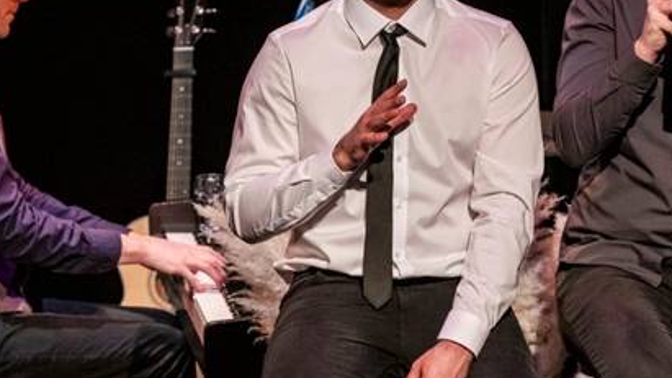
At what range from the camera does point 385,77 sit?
7.28 m

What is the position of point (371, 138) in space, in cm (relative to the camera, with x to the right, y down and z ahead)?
(7, -10, 655)

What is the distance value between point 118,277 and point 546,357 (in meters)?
4.06

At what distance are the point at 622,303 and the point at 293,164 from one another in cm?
81

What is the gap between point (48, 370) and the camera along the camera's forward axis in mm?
7900

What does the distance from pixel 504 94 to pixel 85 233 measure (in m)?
1.29

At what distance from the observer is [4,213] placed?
789cm

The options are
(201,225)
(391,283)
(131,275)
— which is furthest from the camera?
(131,275)

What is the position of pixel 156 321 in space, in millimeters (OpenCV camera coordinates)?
(-467, 343, 8765)

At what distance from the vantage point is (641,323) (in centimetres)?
737

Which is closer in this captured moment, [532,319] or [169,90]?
[532,319]

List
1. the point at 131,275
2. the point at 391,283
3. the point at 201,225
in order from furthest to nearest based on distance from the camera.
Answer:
the point at 131,275 > the point at 201,225 > the point at 391,283

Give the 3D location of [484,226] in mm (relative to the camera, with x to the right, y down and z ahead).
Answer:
(320, 81, 7253)

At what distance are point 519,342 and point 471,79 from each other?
25.4 inches

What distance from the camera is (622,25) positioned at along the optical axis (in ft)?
26.1

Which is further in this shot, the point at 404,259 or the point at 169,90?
the point at 169,90

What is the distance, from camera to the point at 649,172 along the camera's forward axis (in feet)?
25.7

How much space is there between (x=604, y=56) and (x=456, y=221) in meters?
0.71

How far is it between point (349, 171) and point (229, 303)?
117cm

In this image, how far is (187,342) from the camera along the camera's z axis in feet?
26.9

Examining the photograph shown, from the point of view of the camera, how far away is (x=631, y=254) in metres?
7.76

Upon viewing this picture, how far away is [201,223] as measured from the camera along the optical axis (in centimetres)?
936
